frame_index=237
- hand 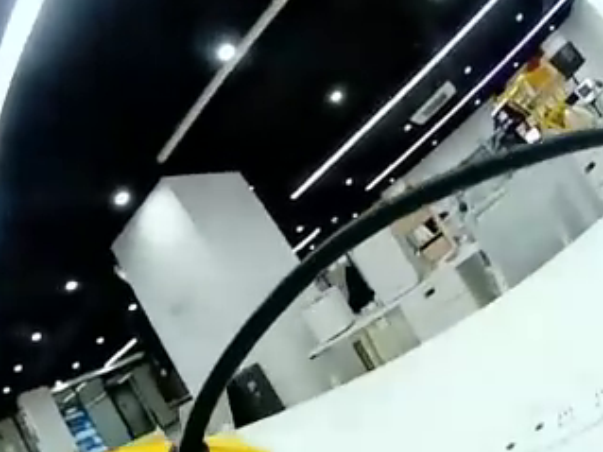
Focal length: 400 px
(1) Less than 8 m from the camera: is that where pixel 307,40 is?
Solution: Yes.
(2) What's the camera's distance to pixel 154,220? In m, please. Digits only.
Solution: 3.3
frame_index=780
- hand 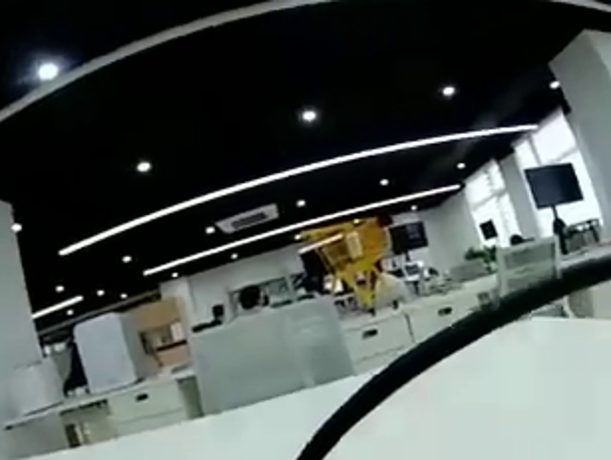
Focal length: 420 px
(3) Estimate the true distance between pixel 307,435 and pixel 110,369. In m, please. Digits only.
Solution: 2.0
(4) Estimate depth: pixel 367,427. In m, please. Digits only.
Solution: 0.4
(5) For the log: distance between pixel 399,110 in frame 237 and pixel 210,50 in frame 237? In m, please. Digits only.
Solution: 3.4
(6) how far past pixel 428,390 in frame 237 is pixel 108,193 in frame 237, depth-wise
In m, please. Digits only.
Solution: 2.9
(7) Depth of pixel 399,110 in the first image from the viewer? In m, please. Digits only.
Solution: 5.4
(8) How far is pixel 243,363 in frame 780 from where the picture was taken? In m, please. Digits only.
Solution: 1.2
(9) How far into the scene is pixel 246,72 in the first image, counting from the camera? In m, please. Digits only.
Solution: 3.3
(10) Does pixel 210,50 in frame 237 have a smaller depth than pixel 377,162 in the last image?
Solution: Yes.
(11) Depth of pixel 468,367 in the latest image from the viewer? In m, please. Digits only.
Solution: 0.5
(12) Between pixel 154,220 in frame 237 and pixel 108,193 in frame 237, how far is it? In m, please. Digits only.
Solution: 0.7
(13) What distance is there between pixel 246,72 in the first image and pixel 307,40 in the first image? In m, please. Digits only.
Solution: 0.7
